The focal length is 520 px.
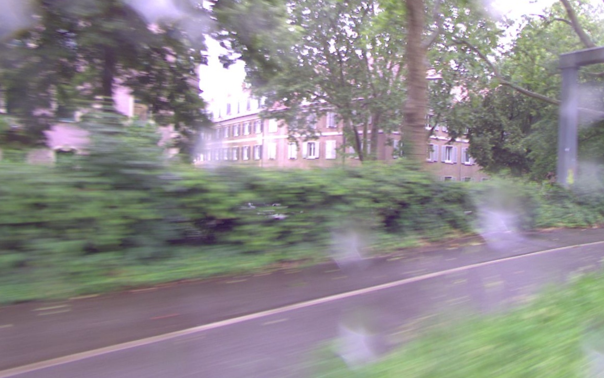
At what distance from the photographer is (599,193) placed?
1379 centimetres

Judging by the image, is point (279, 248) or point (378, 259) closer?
point (279, 248)

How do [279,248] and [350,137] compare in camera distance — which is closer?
[279,248]

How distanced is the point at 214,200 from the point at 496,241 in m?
5.53

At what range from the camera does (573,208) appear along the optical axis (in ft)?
44.8

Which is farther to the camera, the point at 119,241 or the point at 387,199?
the point at 387,199

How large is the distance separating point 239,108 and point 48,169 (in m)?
64.8

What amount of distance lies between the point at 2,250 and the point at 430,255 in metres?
5.58

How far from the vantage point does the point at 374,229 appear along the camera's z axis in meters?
8.99

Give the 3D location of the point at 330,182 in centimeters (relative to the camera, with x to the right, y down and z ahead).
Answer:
(43, -9, 766)

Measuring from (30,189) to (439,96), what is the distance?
92.8 ft

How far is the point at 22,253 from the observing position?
5.58 m

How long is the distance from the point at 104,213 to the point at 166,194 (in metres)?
0.72

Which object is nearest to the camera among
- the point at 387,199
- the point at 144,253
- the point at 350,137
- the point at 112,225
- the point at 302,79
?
the point at 112,225

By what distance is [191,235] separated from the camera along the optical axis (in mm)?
7550

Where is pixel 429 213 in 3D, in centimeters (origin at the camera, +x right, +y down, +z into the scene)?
(237, 43, 953)

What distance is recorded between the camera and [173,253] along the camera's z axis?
21.7 feet

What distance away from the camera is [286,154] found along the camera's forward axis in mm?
57265

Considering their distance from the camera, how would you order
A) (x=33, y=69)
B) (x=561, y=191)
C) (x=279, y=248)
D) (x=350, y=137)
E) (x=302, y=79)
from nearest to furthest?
(x=279, y=248)
(x=561, y=191)
(x=33, y=69)
(x=302, y=79)
(x=350, y=137)

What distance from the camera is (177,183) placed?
21.0 feet

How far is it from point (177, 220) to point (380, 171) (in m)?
3.59

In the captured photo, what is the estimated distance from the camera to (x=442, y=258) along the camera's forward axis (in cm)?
789

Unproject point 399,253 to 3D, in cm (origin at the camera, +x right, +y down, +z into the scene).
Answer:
(156, 98, 820)
